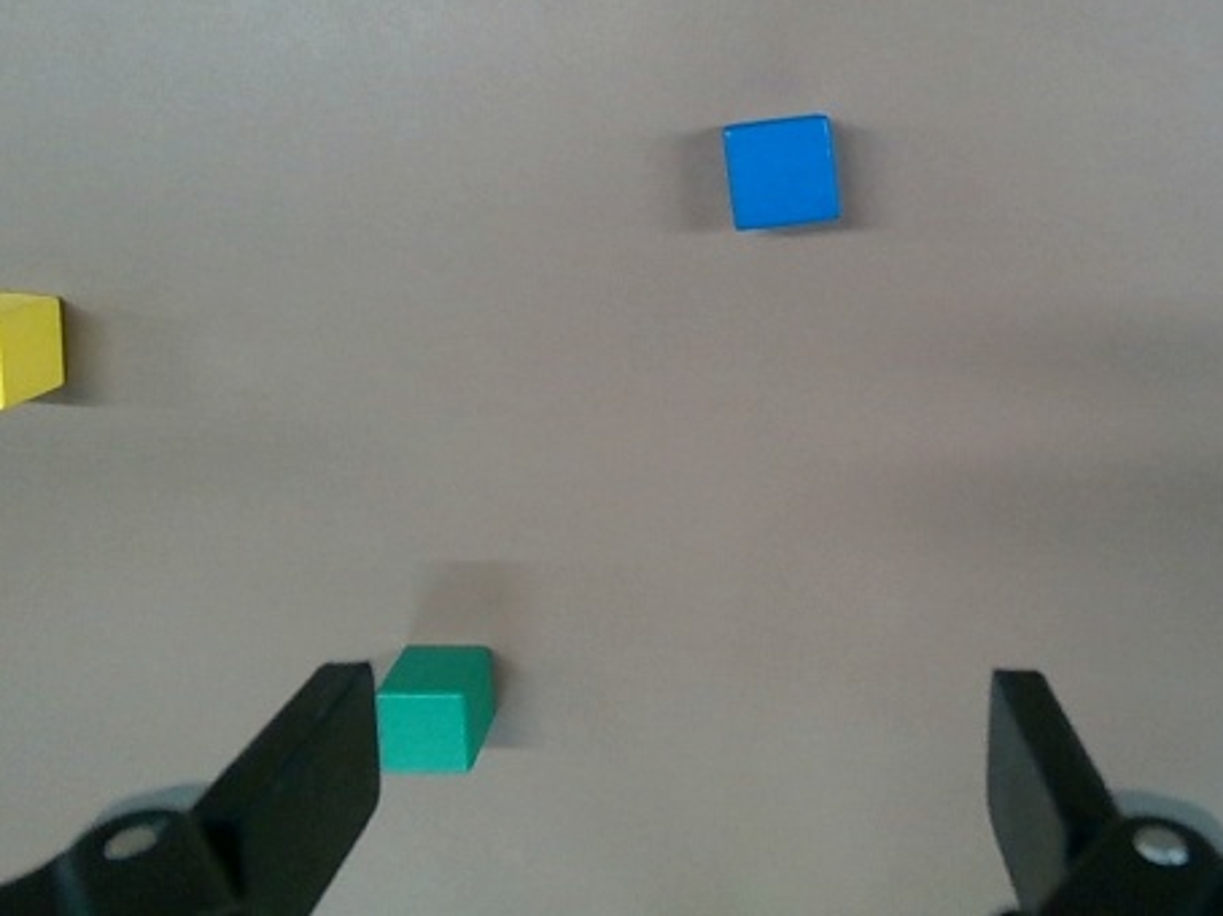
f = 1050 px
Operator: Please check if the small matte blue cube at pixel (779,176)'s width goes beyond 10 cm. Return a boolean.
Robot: False
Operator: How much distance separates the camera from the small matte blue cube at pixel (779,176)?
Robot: 49.0 cm.
